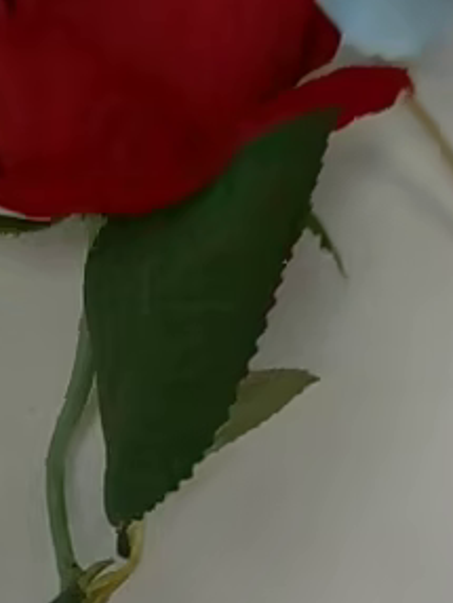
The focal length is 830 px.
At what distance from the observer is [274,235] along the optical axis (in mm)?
135

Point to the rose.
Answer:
(140, 20)

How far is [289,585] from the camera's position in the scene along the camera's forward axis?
22.1 cm

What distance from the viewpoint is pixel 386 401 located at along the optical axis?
0.748ft

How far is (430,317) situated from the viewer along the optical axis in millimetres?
231

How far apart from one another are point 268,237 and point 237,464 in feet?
0.310

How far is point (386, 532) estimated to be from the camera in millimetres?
231

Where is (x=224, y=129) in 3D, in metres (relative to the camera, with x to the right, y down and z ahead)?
(-0.001, -0.029, 0.140)

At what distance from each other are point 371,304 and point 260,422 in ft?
0.142

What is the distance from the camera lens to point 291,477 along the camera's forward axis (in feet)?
0.720

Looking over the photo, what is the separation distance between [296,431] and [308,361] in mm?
18

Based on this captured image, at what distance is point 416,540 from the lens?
234 mm

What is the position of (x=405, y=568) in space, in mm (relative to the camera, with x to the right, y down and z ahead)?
(47, 72, 234)

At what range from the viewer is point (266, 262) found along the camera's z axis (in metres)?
0.135

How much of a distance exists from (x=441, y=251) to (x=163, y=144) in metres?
0.116
